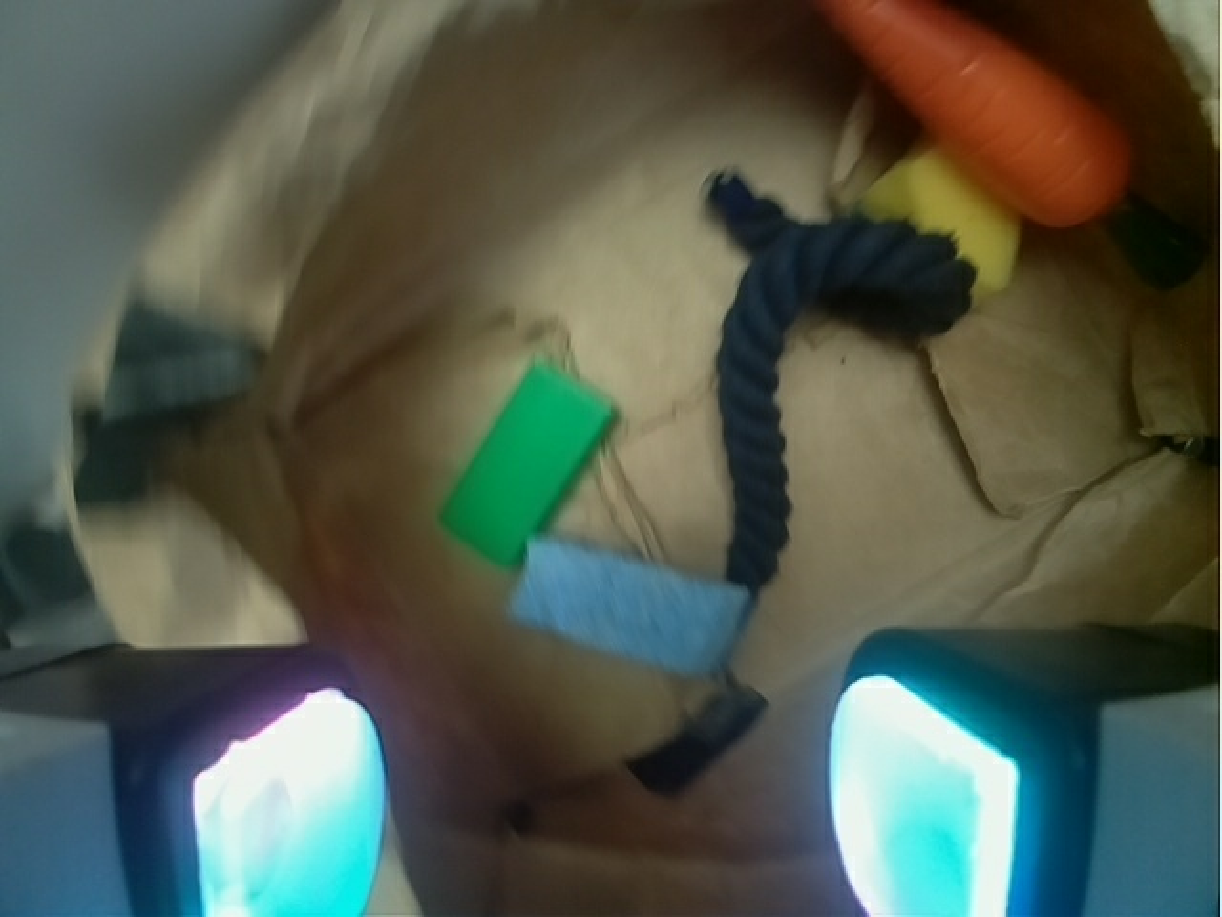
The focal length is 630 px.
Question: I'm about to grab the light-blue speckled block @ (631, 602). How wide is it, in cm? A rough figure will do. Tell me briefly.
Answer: A gripper closing on the light-blue speckled block @ (631, 602) needs an opening of about 3 cm.

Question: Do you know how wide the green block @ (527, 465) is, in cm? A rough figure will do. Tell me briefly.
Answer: In reality, the green block @ (527, 465) is 3 cm wide.

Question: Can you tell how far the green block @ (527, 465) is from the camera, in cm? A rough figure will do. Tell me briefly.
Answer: The range from the camera to the green block @ (527, 465) is 19 cm.

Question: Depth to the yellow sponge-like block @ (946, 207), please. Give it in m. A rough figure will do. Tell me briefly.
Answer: From where the picture was taken, the yellow sponge-like block @ (946, 207) is about 0.16 m away.

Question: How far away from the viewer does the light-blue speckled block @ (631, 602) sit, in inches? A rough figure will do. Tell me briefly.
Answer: The estimated depth of the light-blue speckled block @ (631, 602) from the camera is 7 in.

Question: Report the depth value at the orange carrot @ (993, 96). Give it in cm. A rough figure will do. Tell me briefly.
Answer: In this image, the depth of the orange carrot @ (993, 96) is roughly 13 cm.

